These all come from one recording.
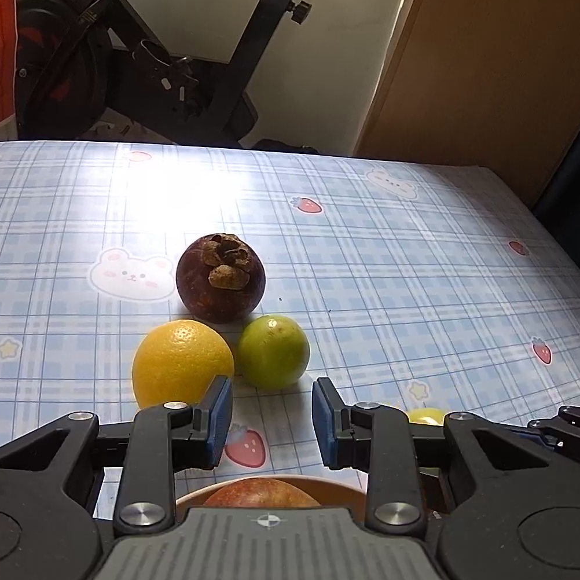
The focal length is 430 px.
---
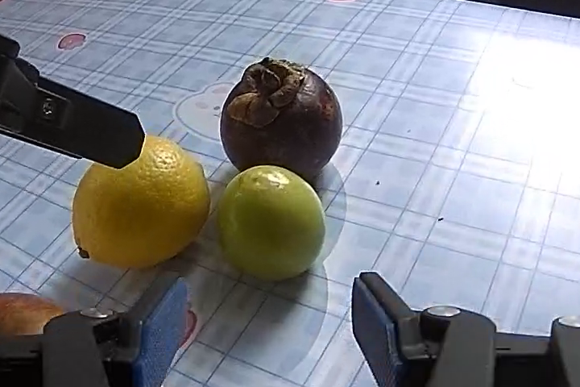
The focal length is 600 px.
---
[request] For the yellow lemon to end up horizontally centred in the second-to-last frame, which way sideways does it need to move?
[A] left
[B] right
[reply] [B] right
